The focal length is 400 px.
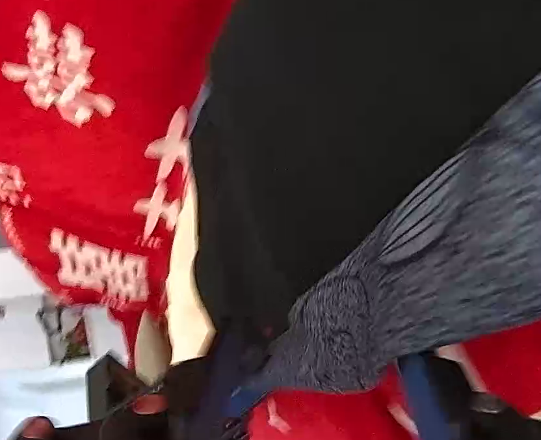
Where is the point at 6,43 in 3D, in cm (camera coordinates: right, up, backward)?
(-41.8, 27.1, -48.4)

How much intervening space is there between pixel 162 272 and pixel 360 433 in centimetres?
101.3

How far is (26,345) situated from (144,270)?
2613mm

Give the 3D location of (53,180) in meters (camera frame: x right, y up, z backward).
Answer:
(-0.474, 0.086, -0.784)

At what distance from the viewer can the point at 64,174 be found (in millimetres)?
759

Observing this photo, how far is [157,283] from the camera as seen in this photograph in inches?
50.56

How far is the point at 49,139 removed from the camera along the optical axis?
669mm

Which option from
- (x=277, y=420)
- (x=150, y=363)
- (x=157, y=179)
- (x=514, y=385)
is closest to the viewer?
(x=514, y=385)

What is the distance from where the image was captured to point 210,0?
43.0 cm

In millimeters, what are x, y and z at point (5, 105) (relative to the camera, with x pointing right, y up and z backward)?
(-486, 205, -594)

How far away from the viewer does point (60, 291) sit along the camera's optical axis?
144.1 cm

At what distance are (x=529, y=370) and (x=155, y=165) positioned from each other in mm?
702

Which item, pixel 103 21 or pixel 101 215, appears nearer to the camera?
pixel 103 21

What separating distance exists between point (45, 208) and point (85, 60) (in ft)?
1.799

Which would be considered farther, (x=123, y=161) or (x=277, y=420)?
(x=123, y=161)

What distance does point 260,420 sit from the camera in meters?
0.408

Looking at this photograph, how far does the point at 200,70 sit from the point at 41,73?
10.49 inches

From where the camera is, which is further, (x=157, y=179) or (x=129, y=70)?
(x=157, y=179)

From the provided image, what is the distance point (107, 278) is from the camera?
131.2 centimetres

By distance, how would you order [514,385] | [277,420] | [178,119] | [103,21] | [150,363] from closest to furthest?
1. [514,385]
2. [277,420]
3. [103,21]
4. [178,119]
5. [150,363]

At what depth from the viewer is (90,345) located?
3158 millimetres

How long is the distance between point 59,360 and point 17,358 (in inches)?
16.04

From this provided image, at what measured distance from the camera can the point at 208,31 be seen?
1.556 feet
